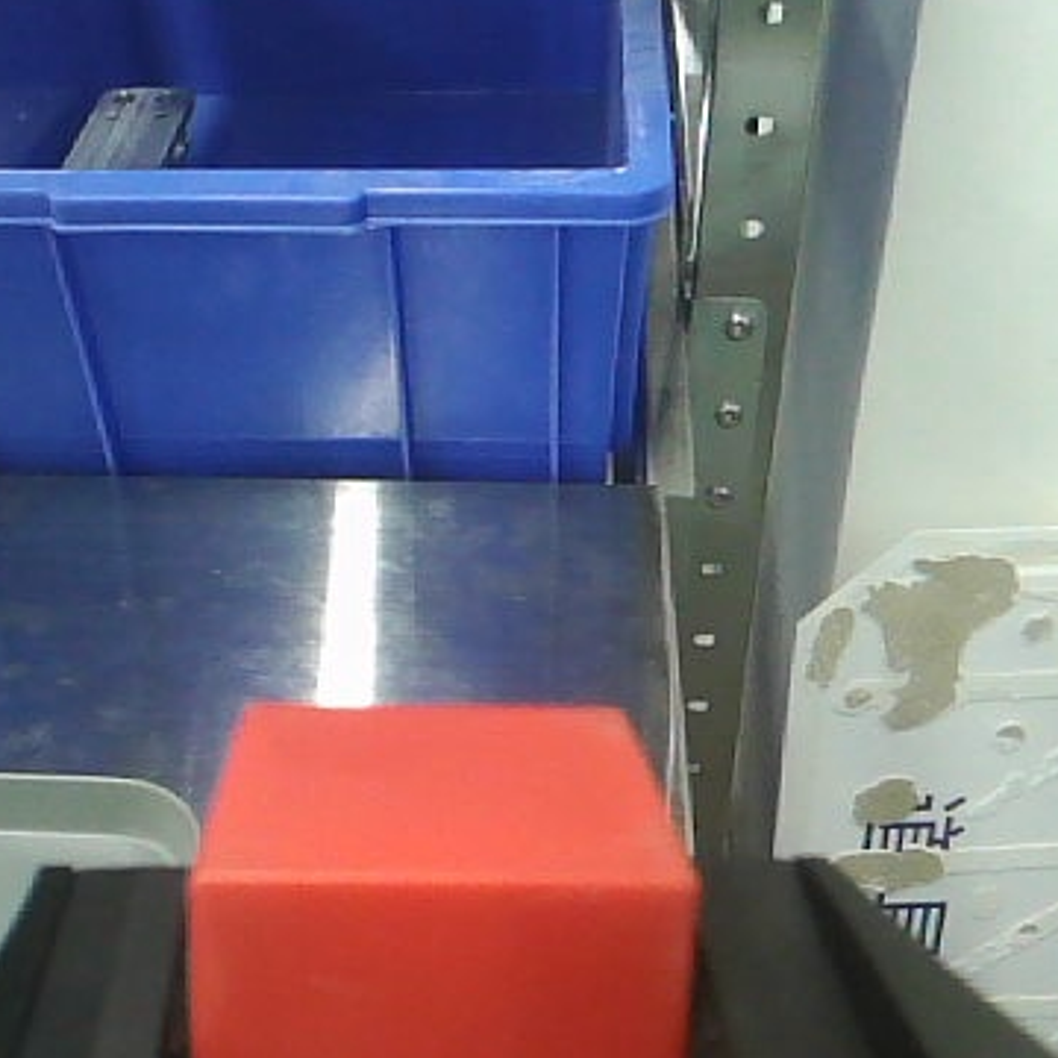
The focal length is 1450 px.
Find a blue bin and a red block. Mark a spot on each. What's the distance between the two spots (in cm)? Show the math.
Blue bin: pixel (383, 277), depth ≈ 57.9 cm
Red block: pixel (448, 894), depth ≈ 9.0 cm
Offset in the image plane ≈ 13.8 cm
Depth offset = 57.9 - 9.0 = 48.9 cm
Straight-line distance = √(offset in the image plane² + depth offset²) = √(13.8² + 48.9²) = 50.8 cm
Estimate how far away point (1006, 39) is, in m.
0.72
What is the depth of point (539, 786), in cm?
10.3
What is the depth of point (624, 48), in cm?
62.9
